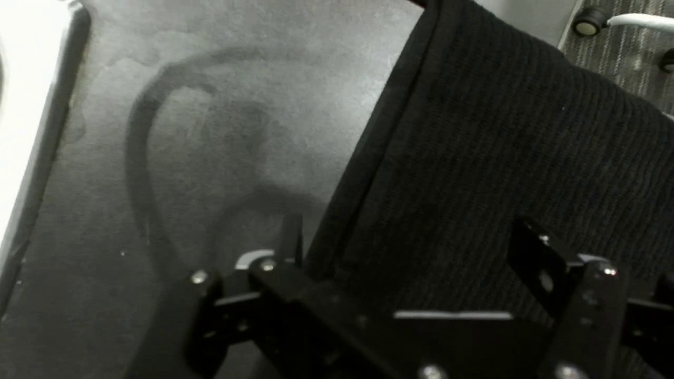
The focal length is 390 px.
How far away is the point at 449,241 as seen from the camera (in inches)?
8.07

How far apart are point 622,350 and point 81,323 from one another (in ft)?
1.01

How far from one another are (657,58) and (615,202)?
4.690ft

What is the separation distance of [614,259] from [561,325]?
186mm

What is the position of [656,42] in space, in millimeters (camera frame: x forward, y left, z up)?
(1246, -1028, 473)

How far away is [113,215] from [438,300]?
0.555ft

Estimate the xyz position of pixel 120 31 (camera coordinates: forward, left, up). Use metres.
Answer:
(0.167, 0.094, 0.068)

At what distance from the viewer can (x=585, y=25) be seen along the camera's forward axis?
1.15 meters

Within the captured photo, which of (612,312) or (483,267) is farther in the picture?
(483,267)

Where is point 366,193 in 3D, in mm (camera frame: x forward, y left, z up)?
(193, -14, -2)

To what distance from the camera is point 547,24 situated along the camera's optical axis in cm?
117.0

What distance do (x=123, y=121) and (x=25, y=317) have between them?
101 mm

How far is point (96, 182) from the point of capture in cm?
17.4

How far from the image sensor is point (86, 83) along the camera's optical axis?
168mm

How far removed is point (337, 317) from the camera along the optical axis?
3.40 inches

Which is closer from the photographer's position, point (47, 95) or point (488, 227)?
point (47, 95)

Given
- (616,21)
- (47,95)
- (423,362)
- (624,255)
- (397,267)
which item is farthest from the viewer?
(616,21)

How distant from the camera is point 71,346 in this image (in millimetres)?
182

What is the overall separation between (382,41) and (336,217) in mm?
90

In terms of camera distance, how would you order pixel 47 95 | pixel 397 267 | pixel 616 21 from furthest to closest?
pixel 616 21, pixel 397 267, pixel 47 95

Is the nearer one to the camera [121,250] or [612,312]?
[612,312]

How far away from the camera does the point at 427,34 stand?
0.19 m

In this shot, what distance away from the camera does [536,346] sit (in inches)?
3.37
